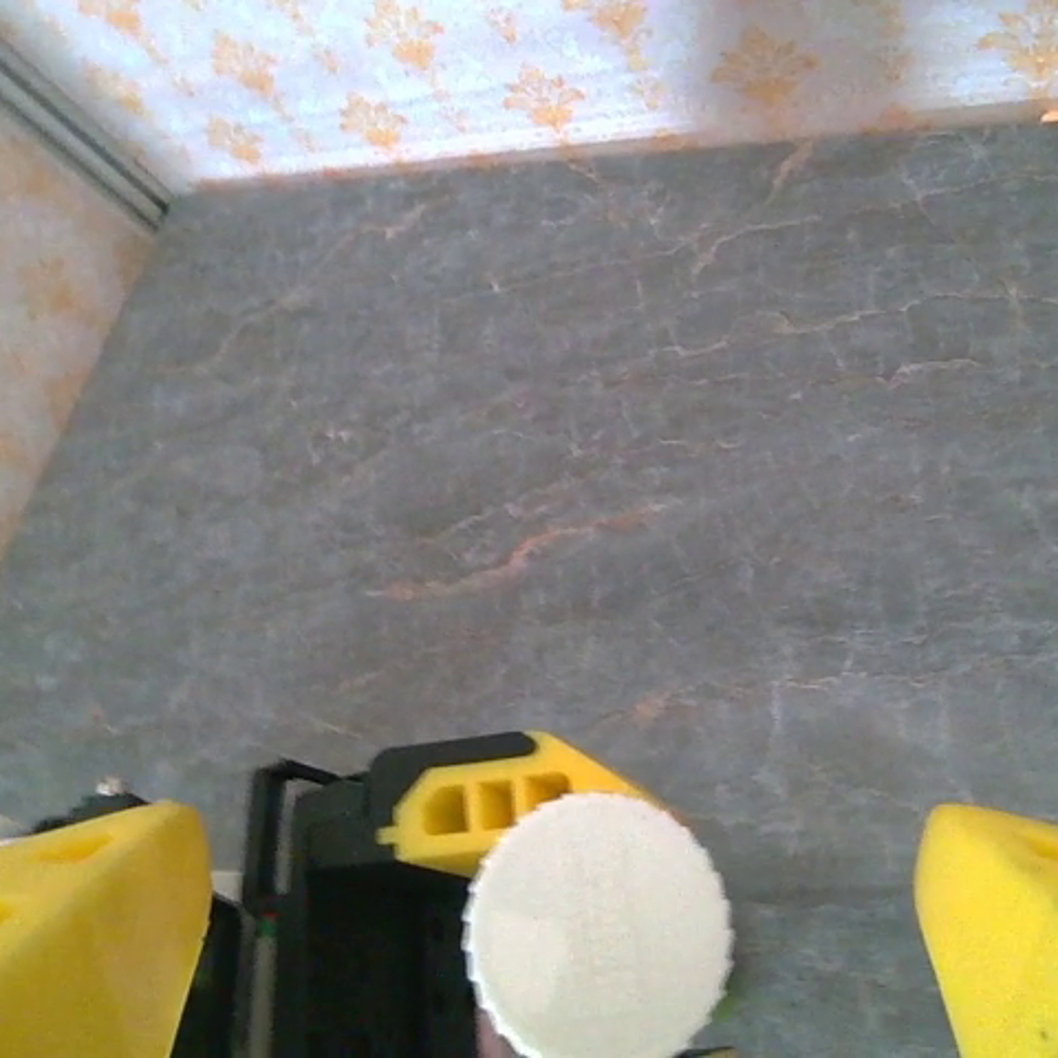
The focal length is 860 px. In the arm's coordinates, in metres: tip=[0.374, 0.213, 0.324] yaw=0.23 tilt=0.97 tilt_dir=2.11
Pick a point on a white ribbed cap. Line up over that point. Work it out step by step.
White ribbed cap: pixel (598, 937)
Spot straight below the gripper: (696, 874)
Gap right in the image ≈ -0.014 m
Gap up in the image ≈ -0.009 m
Image right, in the arm's axes = (cos(yaw), sin(yaw)) = (cos(0.23), sin(0.23)) = (0.974, 0.228)
Image up, in the arm's axes = (-sin(yaw), cos(yaw)) = (-0.228, 0.974)
Move = gap right × image right + gap up × image up = -0.014 × (0.974, 0.228) + (-0.009) × (-0.228, 0.974) = (-0.012, -0.012) m
New position = tip + move = (0.374, 0.213) + (-0.012, -0.012) = (0.362, 0.201) m
Length of the move = √((-0.012)² + (-0.012)²) = 0.017 m
Lined up already (within 0.02 m)? 0.017 < 0.02, so yes
